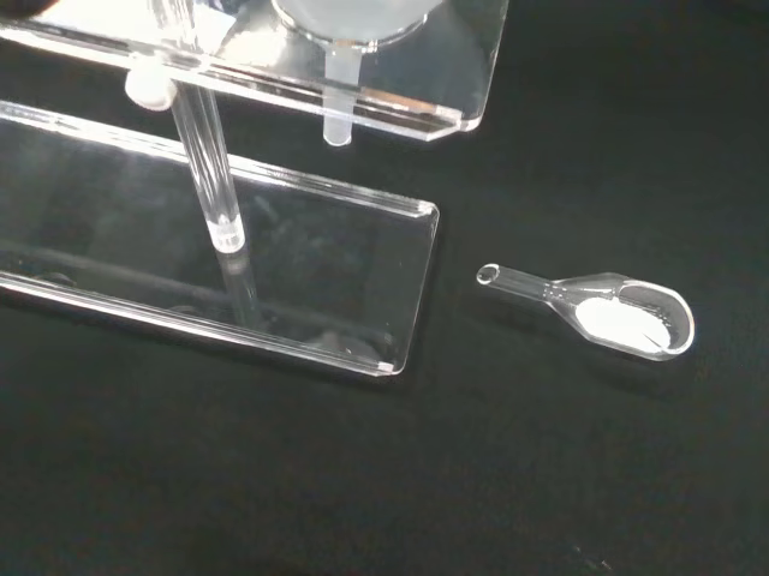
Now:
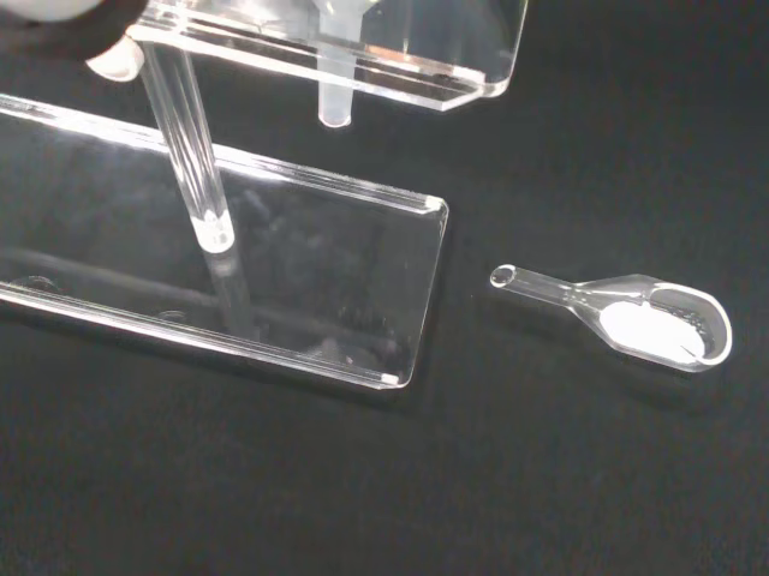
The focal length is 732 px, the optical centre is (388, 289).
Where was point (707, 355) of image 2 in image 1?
[671, 346]
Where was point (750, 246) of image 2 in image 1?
[714, 246]
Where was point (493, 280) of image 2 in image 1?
[479, 277]
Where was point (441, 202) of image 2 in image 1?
[432, 206]
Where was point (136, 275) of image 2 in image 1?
[155, 273]
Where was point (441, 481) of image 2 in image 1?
[431, 458]
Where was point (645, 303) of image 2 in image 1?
[615, 298]
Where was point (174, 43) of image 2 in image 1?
[201, 83]
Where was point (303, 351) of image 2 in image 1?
[307, 341]
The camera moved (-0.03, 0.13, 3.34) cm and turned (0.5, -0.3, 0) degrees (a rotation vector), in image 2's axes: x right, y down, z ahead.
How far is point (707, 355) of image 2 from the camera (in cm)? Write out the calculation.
In image 1: (671, 346)
Lens distortion: small
Corrected for the turn = (671, 346) rotated by (-0.5, 0.3, 0) degrees = (676, 353)
Shift in x = 676 - 707 = -31 px
Pixels from centre = 676 - 388 = 288 px
Depth = (focal length * move right - pixels from centre * move ahead) / shift = (732 * (-0.03) - 288 * 3.34) / (-31) = (-21.96 - 961.92) / (-31) = -983.88 / (-31) = 31.7 cm
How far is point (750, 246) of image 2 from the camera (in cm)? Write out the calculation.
In image 1: (714, 246)
Lens distortion: small
Corrected for the turn = (714, 246) rotated by (-0.5, 0.3, 0) degrees = (718, 252)
Shift in x = 718 - 750 = -32 px
Pixels from centre = 718 - 388 = 330 px
Depth = (focal length * move right - pixels from centre * move ahead) / shift = (732 * (-0.03) - 330 * 3.34) / (-32) = (-21.96 - 1102.2) / (-32) = -1124.16 / (-32) = 35.1 cm
